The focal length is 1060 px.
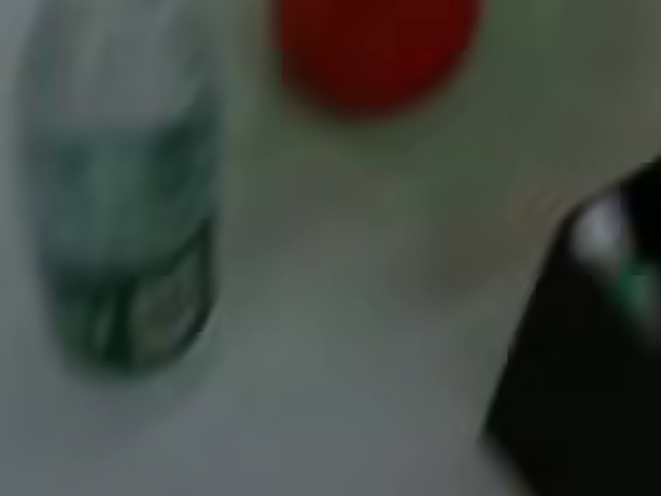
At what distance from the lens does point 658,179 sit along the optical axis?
0.293 meters

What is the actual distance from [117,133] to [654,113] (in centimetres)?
25.0

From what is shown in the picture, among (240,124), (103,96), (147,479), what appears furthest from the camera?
(240,124)

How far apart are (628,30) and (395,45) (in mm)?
118

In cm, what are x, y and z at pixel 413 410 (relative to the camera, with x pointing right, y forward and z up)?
(2.9, 36.9, -5.6)

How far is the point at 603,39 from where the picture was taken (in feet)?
1.499

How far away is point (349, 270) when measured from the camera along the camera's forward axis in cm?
39.6

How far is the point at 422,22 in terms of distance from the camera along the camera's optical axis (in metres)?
0.398

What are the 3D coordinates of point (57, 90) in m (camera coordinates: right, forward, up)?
(-0.072, 0.280, 0.041)

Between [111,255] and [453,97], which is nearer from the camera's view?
[111,255]

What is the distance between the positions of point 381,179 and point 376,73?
0.135 feet

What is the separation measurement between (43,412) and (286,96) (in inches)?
6.35

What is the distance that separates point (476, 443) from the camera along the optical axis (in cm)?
36.4

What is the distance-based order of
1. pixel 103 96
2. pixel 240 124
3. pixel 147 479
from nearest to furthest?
pixel 103 96
pixel 147 479
pixel 240 124

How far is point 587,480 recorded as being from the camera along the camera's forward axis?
0.325 meters

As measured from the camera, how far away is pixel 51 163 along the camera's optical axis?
0.295 meters

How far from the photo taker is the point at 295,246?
40.0cm

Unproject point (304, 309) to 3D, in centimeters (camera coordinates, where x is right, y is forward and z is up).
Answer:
(-1.0, 38.7, -2.2)

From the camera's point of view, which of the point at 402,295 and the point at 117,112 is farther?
the point at 402,295

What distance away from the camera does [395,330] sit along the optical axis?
38.4cm

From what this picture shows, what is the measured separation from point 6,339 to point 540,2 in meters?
0.262

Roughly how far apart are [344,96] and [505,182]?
7.1 cm

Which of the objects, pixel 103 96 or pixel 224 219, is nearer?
pixel 103 96
